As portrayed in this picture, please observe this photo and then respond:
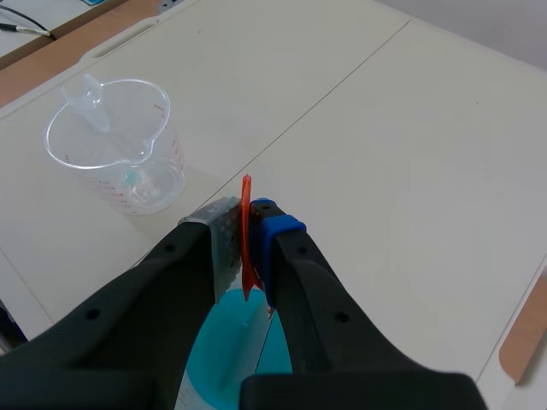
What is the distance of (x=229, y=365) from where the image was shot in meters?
0.233

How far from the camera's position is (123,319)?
64 mm

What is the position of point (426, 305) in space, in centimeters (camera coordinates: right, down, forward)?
(11.8, 8.2, 26.6)

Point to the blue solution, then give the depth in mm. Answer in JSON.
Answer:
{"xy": [218, 360], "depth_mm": 234}

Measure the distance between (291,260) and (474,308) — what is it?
245 millimetres

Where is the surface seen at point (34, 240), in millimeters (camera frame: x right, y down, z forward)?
(-222, 34, 301)

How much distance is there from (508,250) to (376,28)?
31.6 centimetres

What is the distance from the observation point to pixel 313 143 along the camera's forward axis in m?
0.347

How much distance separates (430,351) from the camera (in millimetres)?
250

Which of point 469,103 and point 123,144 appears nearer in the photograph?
point 123,144

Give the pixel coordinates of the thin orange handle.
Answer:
(246, 192)

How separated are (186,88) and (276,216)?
0.333 meters

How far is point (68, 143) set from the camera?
0.854 ft

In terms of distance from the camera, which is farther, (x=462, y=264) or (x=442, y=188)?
(x=442, y=188)

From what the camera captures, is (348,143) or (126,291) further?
(348,143)

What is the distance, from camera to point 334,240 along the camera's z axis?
29.5cm

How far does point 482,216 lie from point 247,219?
10.46 inches

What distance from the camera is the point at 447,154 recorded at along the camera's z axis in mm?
335

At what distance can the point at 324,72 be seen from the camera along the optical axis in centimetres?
39.8
